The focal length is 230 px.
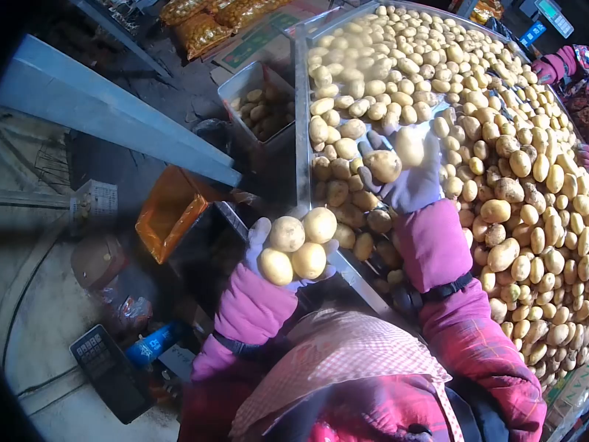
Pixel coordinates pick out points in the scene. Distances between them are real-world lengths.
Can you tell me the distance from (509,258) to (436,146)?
0.259m

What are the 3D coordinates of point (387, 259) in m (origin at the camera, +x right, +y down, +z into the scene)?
(0.176, 0.072, 0.399)

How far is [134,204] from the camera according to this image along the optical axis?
1.946 m

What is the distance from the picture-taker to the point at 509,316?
273mm

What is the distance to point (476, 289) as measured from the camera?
0.787 feet

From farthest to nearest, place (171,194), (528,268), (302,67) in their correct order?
(171,194) > (302,67) > (528,268)

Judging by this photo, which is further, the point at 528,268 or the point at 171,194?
the point at 171,194

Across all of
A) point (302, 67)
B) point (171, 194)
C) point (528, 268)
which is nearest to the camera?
point (528, 268)

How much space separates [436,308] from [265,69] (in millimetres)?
897

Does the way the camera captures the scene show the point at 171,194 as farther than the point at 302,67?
Yes

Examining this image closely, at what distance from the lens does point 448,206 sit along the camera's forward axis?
0.265 m

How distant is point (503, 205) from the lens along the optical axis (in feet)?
0.912

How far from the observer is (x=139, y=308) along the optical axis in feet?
5.327

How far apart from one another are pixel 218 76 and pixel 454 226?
1.901m

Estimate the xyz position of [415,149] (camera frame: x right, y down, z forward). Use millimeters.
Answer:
(162, -99, 264)

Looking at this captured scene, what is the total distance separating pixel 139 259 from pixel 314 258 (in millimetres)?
2022

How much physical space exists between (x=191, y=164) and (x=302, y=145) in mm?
223

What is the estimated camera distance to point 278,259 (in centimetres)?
28.1

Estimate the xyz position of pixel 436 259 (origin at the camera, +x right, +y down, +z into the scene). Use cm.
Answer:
(19.1, 5.2, 25.9)

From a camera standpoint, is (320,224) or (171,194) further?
(171,194)

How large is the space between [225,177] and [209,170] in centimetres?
9.2

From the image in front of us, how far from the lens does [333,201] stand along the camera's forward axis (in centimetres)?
41.3

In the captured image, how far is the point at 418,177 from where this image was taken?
0.926 ft
